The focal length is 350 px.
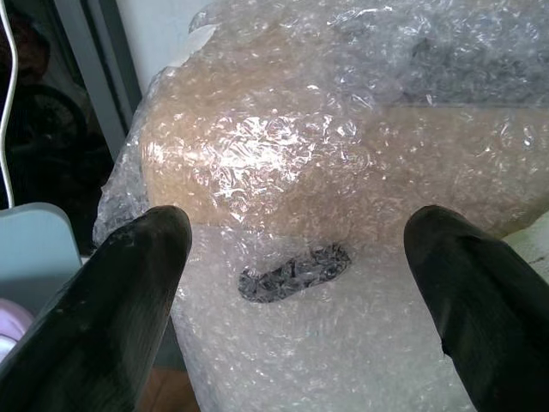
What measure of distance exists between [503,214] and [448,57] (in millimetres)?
57

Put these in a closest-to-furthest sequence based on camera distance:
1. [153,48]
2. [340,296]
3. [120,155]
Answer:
[340,296] → [120,155] → [153,48]

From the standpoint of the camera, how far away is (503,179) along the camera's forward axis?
11.8 cm

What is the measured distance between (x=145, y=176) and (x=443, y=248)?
0.131m

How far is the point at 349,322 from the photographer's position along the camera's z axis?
16.1 cm

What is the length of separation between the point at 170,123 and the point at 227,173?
0.108 ft

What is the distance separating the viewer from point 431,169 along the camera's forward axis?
122 mm

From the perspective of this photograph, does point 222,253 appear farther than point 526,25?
Yes

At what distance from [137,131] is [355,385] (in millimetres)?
165

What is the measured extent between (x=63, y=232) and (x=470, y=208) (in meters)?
0.483

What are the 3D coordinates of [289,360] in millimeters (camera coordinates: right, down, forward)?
(6, 83, 184)

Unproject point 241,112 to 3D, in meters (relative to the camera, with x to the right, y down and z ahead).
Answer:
(-0.014, -0.035, 0.134)

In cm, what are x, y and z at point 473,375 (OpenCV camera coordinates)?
(3.9, 3.5, 7.0)

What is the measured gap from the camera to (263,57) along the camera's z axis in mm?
139

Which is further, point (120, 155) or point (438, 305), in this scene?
point (120, 155)

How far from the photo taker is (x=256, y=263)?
6.23 inches

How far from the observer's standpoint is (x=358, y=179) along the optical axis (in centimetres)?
12.9

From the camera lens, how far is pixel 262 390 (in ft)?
0.667

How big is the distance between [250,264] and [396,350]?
0.079 meters

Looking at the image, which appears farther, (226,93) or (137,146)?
(137,146)

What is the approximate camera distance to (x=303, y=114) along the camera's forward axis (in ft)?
0.416

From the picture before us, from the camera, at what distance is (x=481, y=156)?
0.116 metres

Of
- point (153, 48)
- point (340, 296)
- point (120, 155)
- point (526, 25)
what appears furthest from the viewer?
point (153, 48)
